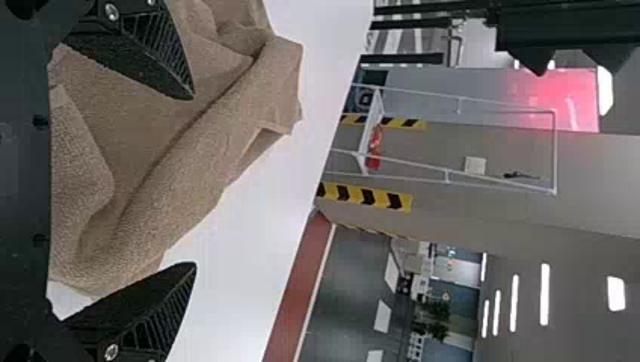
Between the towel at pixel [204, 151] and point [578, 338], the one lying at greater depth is point [578, 338].
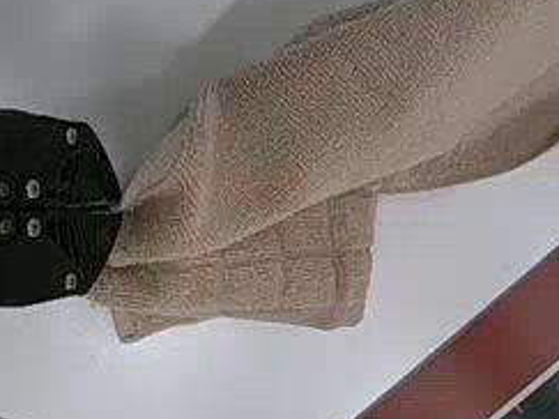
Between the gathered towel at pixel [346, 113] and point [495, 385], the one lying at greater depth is point [495, 385].
